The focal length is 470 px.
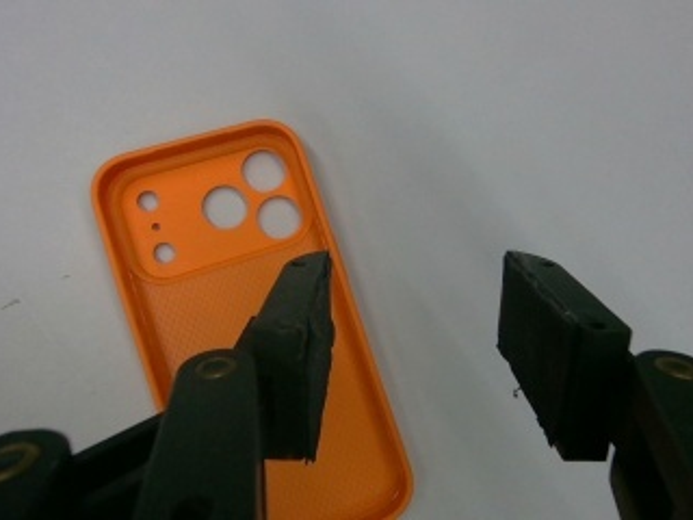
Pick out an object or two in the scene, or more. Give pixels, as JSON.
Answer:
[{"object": "orange phone case", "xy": [245, 315]}]

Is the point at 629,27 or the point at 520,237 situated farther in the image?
the point at 629,27

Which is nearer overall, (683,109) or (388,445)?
(388,445)

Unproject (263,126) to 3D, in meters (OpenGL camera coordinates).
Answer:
(-0.031, 0.050, -0.178)

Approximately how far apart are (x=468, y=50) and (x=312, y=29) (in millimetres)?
68

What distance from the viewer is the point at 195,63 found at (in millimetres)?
188

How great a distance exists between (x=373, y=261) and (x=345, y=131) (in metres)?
0.054

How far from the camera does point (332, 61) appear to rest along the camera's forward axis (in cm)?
19.5

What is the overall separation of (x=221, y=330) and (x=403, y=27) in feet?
0.480

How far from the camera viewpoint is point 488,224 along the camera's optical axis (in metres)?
0.192

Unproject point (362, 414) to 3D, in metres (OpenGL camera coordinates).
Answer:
(0.006, -0.057, -0.174)

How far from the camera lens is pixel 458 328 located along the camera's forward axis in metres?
0.185

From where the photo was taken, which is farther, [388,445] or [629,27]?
[629,27]

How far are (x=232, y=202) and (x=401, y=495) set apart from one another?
0.408 feet

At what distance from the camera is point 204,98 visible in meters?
0.187

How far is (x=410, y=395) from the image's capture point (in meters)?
0.179

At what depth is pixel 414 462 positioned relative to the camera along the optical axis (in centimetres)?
17.6

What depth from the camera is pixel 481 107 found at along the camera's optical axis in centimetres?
19.9
